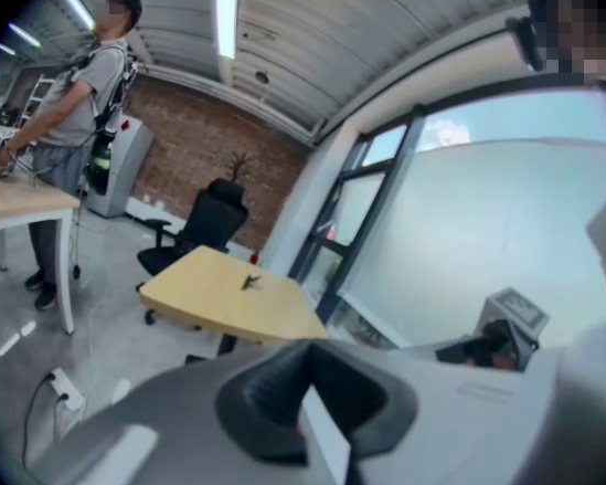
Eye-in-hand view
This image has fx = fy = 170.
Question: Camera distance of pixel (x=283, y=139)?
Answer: roughly 9.4 feet

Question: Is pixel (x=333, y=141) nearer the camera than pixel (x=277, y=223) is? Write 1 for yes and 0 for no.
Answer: 1

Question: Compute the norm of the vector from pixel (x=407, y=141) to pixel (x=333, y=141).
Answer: roughly 3.5 feet

